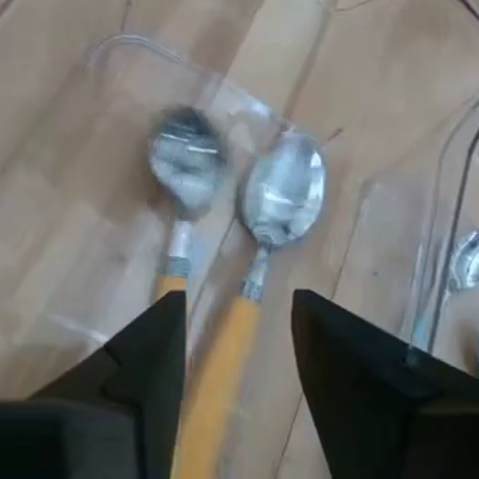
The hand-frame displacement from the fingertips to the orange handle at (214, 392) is 0.2 cm left, 8.2 cm down and 6.6 cm forward.
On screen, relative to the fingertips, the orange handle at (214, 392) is lower.
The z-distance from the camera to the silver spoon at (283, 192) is 23.1 cm.
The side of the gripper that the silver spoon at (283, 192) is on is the right.
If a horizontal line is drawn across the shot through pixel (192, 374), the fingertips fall above it.
